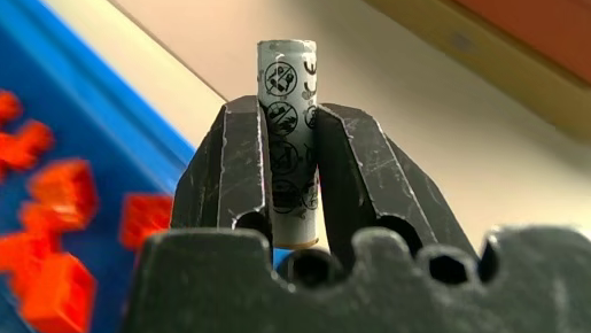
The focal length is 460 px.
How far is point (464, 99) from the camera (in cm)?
35.6
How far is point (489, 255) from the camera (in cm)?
6.2
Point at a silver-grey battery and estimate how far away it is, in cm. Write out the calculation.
Location: (288, 61)
Edge pixels: (287, 40), (289, 247)
Size in pixels = √((289 - 287)² + (247 - 40)²) = 207 px
True size ≈ 4.9 cm
Distance from the camera = focal length × true size / size in pixels = 460 × 4.9 / 207 = 10.9 cm
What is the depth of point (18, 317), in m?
0.233
